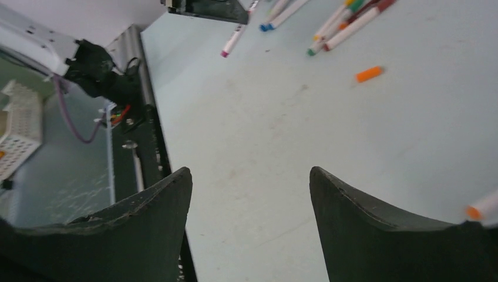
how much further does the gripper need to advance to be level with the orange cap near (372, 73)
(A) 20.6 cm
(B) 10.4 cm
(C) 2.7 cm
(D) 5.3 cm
A
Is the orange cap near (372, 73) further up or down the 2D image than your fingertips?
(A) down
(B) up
B
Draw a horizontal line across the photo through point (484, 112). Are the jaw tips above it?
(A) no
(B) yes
A
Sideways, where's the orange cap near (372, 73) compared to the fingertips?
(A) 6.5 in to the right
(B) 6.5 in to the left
A
